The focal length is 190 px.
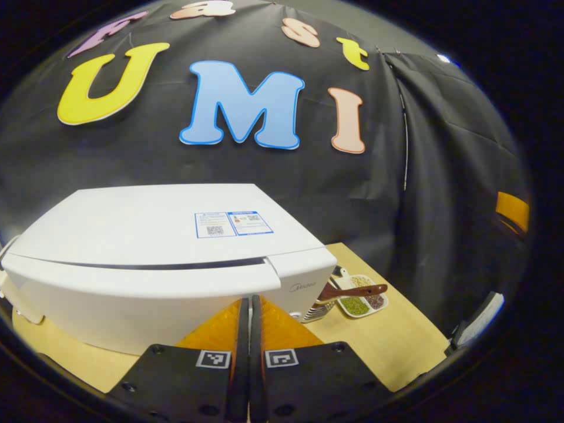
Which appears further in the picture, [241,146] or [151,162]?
[241,146]

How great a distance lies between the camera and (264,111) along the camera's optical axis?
1.525 feet

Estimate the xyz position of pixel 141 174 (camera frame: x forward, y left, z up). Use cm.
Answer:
(37.0, 35.1, 11.3)

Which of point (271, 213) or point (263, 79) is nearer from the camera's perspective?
point (271, 213)

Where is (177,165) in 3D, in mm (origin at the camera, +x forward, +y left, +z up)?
(416, 263, 137)

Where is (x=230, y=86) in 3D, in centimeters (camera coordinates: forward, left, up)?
(38.7, 11.9, 38.8)

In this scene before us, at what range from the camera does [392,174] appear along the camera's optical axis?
0.739 m

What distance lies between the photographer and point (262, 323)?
0.313 feet

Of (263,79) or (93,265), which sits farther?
(263,79)

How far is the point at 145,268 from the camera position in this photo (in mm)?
122

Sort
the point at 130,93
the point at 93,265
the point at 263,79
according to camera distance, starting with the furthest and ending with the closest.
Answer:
the point at 263,79 → the point at 130,93 → the point at 93,265

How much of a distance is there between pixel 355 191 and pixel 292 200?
27.7 centimetres

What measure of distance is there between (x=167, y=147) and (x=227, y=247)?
15.17 inches

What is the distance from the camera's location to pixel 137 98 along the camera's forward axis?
0.280 m

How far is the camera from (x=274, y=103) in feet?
1.520

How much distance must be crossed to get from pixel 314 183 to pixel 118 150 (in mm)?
601

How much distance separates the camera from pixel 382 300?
43.2 centimetres

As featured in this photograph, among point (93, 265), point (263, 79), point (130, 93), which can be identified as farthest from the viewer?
point (263, 79)

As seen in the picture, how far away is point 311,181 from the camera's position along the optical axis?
619 mm

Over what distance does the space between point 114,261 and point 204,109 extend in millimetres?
452

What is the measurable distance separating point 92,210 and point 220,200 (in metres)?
0.206

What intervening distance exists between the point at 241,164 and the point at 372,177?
536mm

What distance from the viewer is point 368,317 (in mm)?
383
